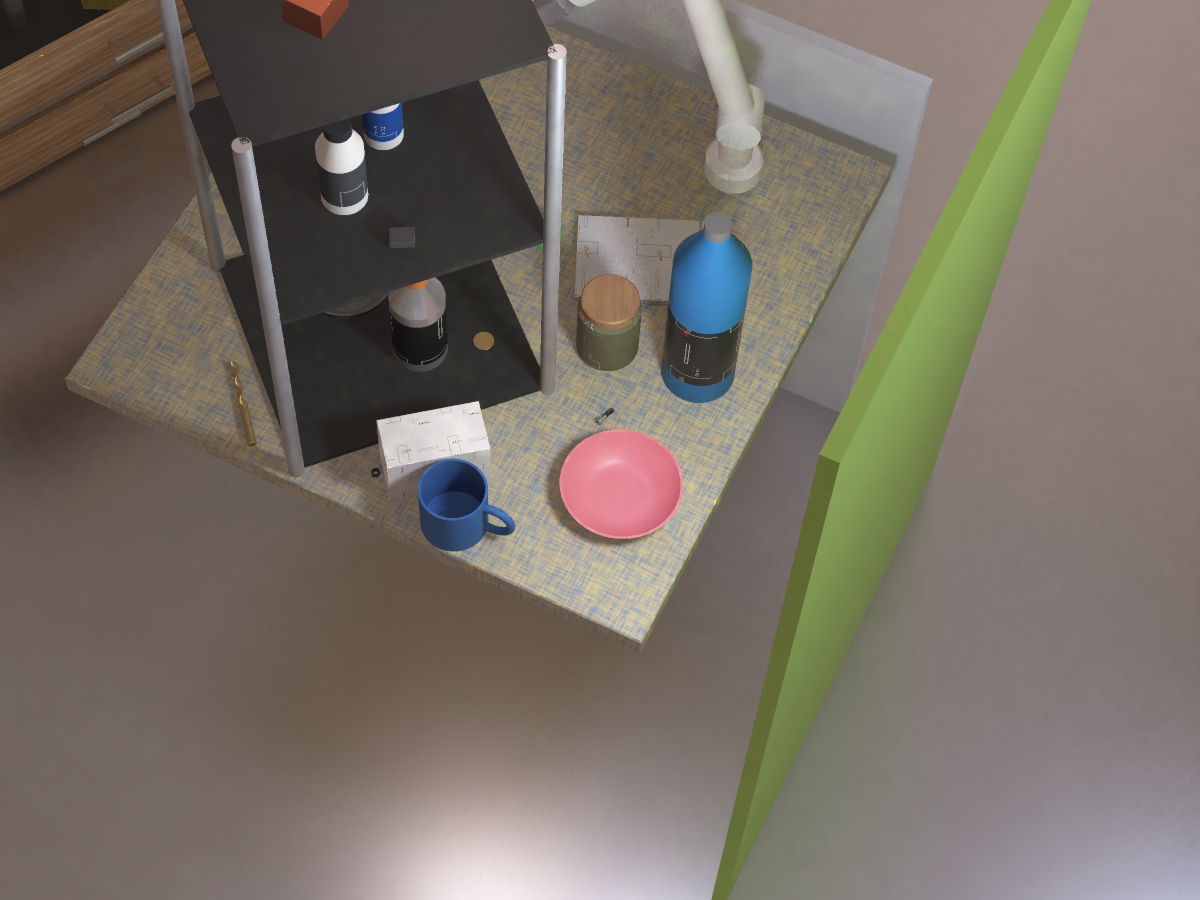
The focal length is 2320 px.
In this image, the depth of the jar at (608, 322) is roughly 2.67 meters.
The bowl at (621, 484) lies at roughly 2.69 meters from the camera.
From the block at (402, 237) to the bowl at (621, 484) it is 0.42 meters.
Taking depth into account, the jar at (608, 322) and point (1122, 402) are 1.20 meters apart.
